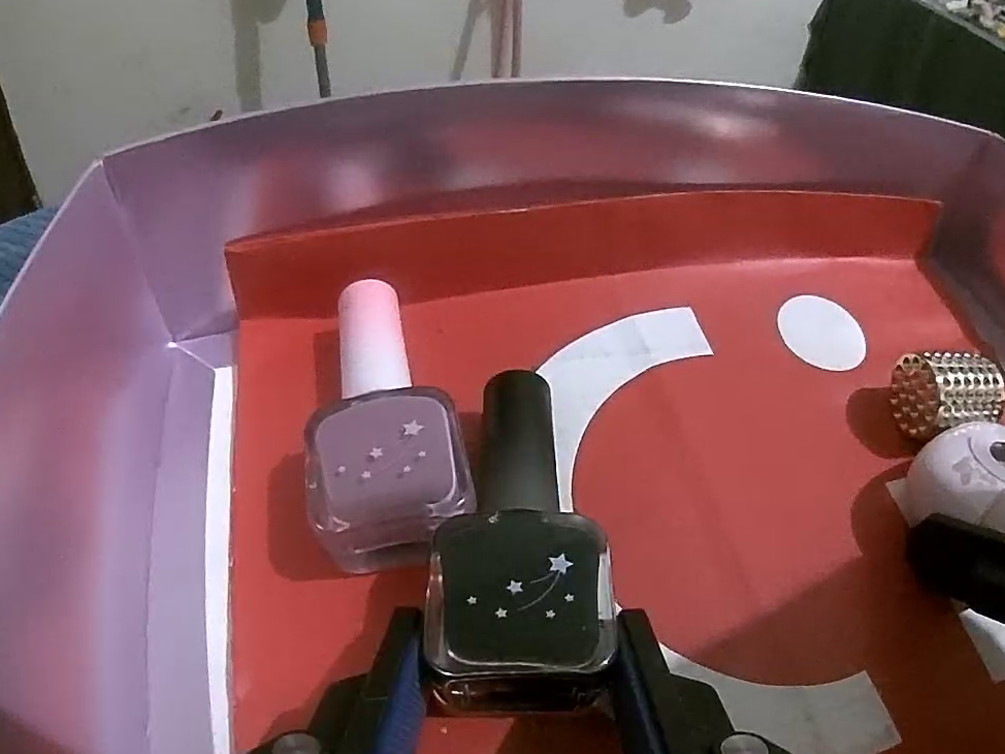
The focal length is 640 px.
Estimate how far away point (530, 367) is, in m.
0.17
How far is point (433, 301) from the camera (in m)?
0.18
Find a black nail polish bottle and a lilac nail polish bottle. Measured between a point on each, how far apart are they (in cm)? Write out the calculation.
Black nail polish bottle: at (518, 616), depth: about 11.0 cm
Lilac nail polish bottle: at (386, 466), depth: about 13.1 cm
Gap in the image plane: about 3.8 cm
Depth gap = 13.1 - 11.0 = 2.1 cm
Straight-line distance = sqrt(gap in the image plane^2 + depth gap^2) = sqrt(3.8^2 + 2.1^2) = 4.3 cm
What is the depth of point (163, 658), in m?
0.12
